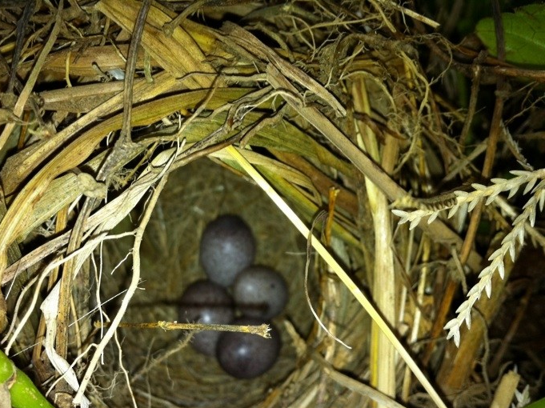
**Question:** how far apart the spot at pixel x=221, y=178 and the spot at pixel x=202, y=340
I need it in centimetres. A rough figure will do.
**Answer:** 5 centimetres.

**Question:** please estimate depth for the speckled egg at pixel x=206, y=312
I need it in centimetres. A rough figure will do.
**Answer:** 23 centimetres.

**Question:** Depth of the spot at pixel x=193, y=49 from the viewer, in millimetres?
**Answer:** 153 millimetres.

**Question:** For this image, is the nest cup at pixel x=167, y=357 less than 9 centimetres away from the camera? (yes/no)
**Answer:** No.

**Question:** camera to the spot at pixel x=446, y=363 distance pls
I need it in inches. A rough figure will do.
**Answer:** 7 inches.

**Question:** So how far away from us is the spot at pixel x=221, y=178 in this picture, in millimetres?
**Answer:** 252 millimetres.

